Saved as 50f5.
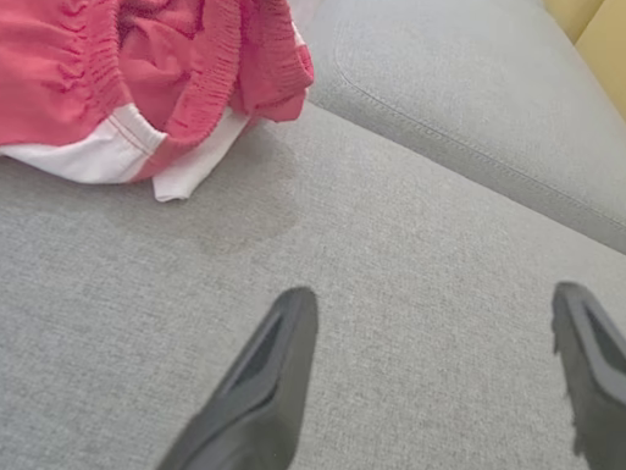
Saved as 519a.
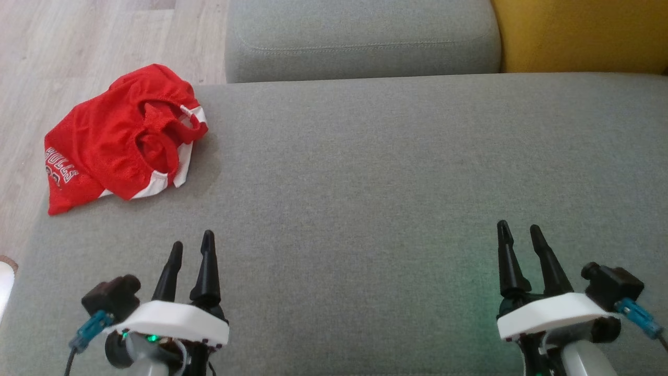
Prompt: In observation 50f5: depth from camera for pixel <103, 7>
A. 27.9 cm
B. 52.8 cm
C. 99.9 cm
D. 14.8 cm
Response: A. 27.9 cm

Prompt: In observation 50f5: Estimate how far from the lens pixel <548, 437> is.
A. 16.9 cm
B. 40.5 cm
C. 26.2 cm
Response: C. 26.2 cm

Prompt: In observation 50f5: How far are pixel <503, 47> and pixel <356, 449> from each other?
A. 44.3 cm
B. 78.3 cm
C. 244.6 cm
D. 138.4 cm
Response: B. 78.3 cm

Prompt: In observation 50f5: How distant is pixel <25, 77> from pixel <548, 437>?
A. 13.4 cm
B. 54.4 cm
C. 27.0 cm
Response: C. 27.0 cm

